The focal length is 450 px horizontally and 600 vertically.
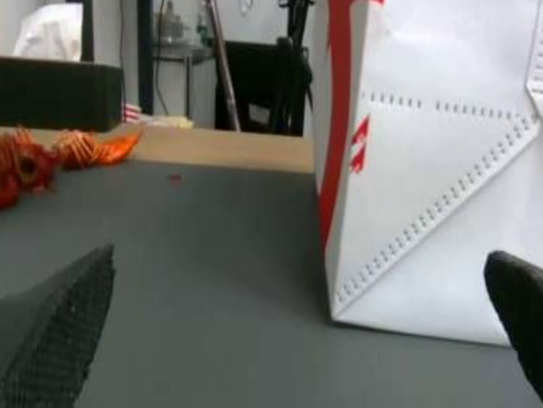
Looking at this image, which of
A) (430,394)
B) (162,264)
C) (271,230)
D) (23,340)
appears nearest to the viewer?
(23,340)

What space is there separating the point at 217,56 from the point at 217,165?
84.65 inches

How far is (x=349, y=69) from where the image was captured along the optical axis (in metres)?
0.242

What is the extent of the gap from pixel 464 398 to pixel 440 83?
0.112 meters

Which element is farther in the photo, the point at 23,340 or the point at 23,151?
the point at 23,151

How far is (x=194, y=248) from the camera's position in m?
0.334

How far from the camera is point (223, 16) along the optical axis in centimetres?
277.5

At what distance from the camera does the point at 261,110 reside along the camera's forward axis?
2781mm

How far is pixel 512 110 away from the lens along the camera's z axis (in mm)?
223

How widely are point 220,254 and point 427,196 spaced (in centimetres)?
15.4

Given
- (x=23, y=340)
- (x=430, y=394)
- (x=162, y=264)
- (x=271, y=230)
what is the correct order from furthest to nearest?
(x=271, y=230) → (x=162, y=264) → (x=430, y=394) → (x=23, y=340)

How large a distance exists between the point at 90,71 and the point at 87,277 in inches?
25.51

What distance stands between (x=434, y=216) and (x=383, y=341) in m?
0.056

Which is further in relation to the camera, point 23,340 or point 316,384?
point 316,384

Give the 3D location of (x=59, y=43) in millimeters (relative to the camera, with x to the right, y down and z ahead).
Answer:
(-339, -191, 716)

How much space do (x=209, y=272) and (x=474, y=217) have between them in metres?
0.163

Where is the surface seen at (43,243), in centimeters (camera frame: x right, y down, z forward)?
(-16.8, 2.2, 32.5)

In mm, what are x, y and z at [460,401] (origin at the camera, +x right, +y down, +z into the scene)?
(85, 67, 200)

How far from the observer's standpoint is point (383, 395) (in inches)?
7.91

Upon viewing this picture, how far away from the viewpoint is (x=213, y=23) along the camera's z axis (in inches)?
103.59

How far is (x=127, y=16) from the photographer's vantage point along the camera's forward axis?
1220mm

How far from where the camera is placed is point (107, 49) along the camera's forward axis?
1080 mm

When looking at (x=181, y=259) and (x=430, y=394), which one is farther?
(x=181, y=259)
